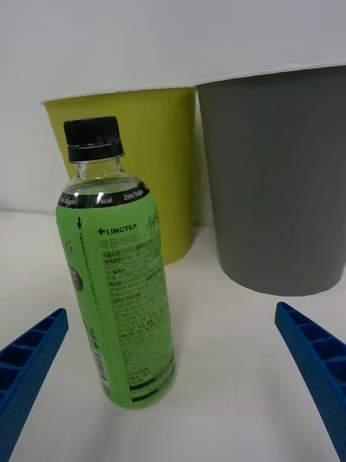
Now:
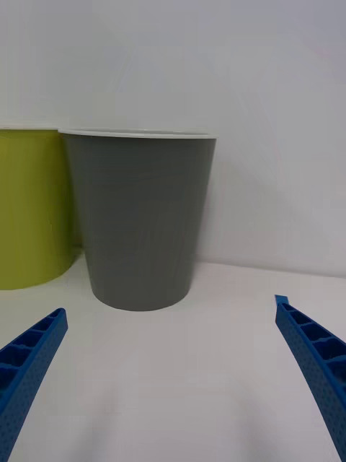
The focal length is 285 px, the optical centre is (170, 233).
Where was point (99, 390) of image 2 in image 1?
[281, 391]
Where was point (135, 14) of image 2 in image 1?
out of view
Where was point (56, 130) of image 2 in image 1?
[186, 87]
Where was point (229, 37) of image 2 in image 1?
out of view
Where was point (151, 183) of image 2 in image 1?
[329, 132]
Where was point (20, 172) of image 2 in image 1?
[151, 139]
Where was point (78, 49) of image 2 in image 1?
out of view
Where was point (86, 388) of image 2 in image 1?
[264, 388]
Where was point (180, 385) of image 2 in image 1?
out of view
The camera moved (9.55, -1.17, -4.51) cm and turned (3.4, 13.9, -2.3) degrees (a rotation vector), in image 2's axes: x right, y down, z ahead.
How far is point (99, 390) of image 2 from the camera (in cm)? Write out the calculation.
Match in image 1: (281, 391)
Lens distortion: small
With the camera's turn undone = (281, 391) rotated by (-3.4, -13.9, 2.3) degrees = (203, 407)
Disparity in x = 203 − 99 = 104 px
Pixels from centre = 203 − 170 = 33 px
Depth = (focal length × move right − pixels from centre × move ahead) ÷ disparity = (285 × 9.55 − 33 × (-4.51)) ÷ 104 = (2721.75 − (-148.83)) ÷ 104 = 2870.58 ÷ 104 = 27.6 cm
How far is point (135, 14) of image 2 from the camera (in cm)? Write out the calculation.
Match in image 1: out of view, so can't triangulate
Estimated depth ≈ 40.4 cm
